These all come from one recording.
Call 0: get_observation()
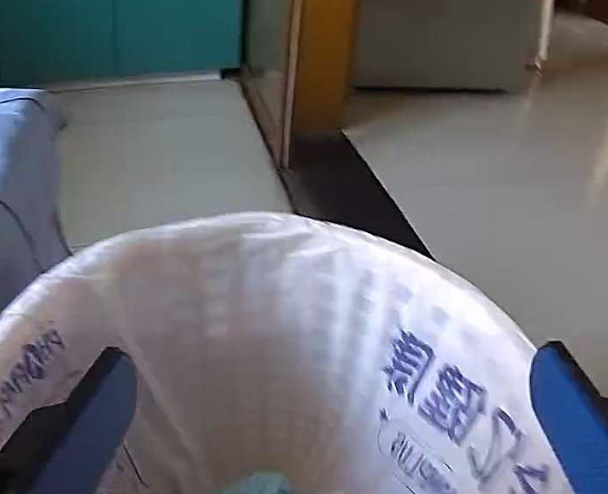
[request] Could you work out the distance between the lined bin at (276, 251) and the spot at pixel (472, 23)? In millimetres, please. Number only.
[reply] 1652
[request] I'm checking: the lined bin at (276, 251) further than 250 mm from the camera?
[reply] Yes
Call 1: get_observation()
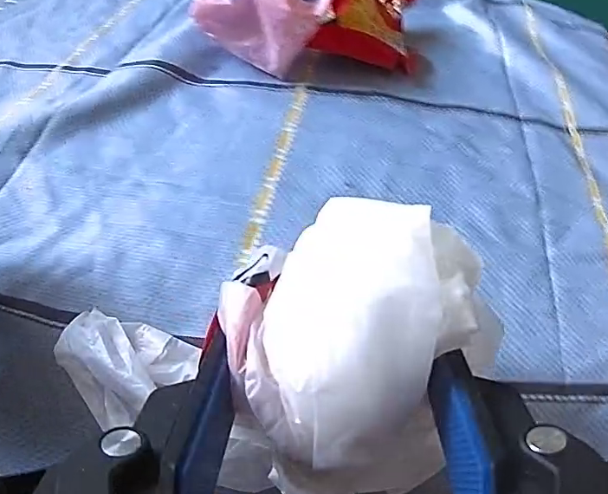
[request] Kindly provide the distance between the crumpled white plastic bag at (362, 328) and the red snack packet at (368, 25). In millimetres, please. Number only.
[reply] 248
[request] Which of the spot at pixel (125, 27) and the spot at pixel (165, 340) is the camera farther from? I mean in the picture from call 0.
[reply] spot at pixel (125, 27)
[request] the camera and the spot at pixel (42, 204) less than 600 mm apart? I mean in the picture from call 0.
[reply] Yes
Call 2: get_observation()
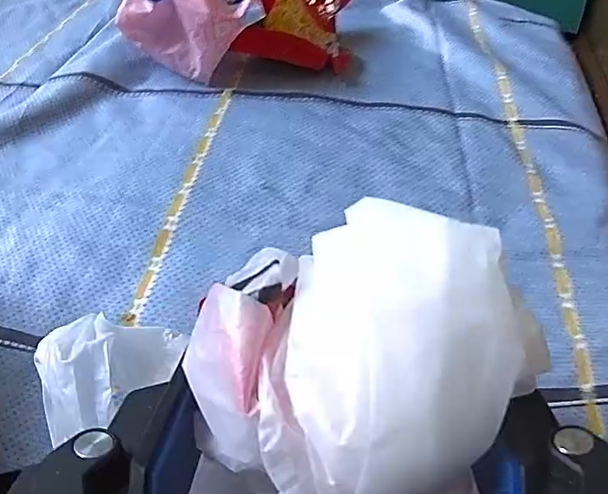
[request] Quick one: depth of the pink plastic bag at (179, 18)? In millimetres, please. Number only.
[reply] 256
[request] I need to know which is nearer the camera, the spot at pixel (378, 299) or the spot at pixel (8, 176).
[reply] spot at pixel (378, 299)
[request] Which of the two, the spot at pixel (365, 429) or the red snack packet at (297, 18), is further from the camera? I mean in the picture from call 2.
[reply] red snack packet at (297, 18)
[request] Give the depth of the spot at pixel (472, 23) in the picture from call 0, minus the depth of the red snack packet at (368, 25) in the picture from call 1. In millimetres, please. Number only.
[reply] 1363
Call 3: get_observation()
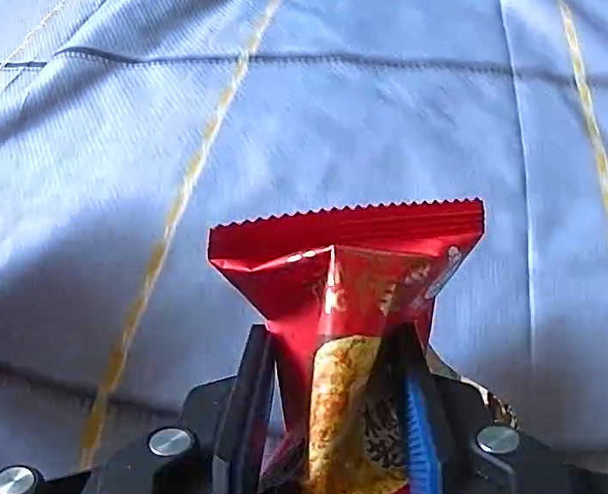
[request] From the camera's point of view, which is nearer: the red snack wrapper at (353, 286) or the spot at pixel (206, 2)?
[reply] red snack wrapper at (353, 286)
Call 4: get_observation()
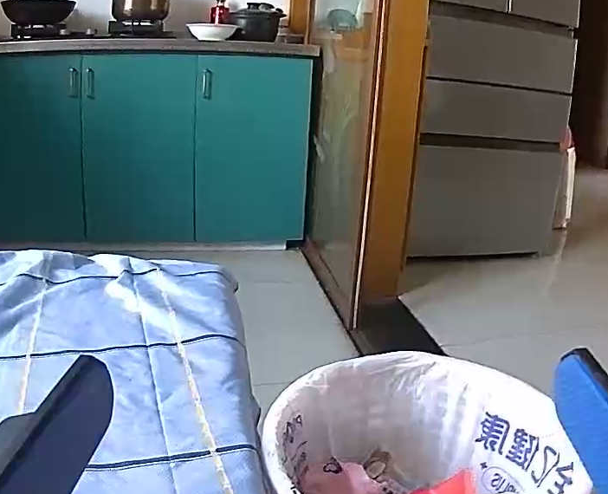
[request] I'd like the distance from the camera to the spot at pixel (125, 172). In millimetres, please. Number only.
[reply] 1835
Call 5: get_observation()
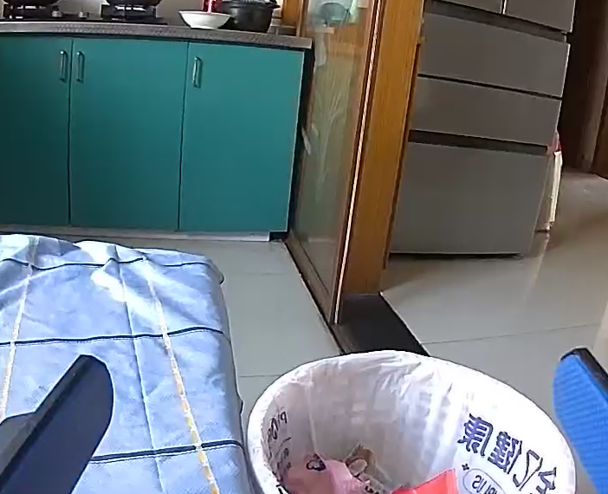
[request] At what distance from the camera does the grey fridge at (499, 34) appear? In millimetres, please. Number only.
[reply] 1773
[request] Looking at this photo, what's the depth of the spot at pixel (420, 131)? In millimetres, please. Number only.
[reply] 1866
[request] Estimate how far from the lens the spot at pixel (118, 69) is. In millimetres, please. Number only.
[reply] 1691
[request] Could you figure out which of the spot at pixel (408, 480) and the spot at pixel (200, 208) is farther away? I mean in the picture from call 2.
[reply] spot at pixel (200, 208)
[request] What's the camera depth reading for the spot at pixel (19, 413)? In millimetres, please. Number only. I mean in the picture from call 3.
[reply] 147
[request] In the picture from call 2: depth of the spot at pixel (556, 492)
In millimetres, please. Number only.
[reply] 69
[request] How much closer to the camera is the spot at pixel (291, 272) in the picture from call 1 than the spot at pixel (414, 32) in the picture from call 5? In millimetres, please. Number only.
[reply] 1312
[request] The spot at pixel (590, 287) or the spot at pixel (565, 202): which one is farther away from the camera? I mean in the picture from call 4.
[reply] spot at pixel (565, 202)
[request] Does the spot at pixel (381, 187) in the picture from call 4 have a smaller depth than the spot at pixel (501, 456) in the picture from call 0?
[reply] No
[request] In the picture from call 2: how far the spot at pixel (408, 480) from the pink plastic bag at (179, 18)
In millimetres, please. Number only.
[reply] 251
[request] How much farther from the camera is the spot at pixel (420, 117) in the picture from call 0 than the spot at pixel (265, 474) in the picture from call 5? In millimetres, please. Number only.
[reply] 1281
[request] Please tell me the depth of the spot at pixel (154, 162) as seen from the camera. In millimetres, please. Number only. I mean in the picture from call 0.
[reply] 1298
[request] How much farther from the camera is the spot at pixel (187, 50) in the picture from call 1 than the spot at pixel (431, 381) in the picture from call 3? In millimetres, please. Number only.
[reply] 201
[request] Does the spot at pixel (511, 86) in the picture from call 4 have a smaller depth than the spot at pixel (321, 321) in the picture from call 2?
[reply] No
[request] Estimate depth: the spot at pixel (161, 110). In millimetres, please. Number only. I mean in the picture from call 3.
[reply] 219
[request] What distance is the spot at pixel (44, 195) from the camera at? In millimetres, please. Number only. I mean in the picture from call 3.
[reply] 199
